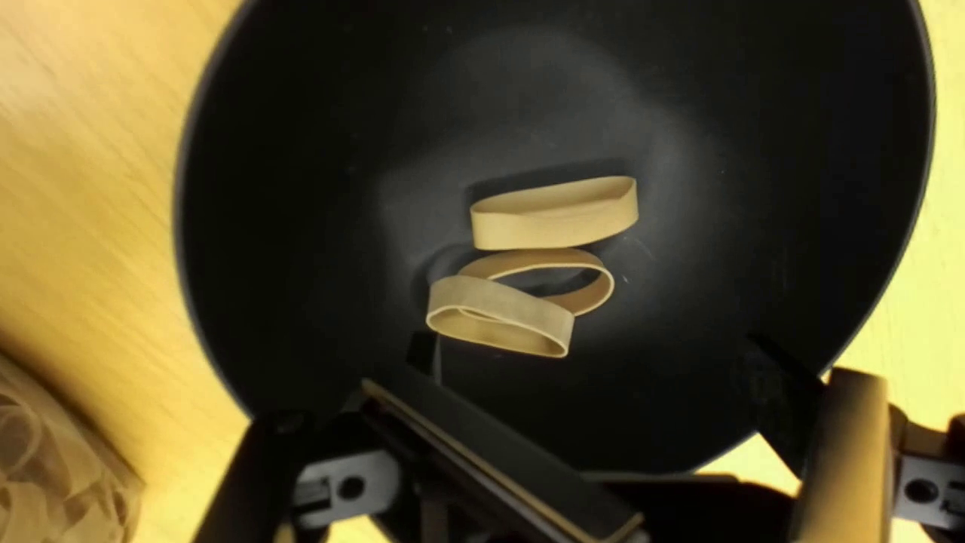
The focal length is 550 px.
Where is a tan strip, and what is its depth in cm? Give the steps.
Location: (571, 213)
Opposite edges: (472, 230), (637, 203)
Size in pixels = √((637 - 472)² + (230 - 203)²) = 167 px
True size ≈ 5.4 cm
Depth = focal length × true size / size in pixels = 550 × 5.4 / 167 = 17.8 cm
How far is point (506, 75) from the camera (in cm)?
16.3
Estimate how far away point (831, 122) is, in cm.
14.3
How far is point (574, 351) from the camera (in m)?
0.199
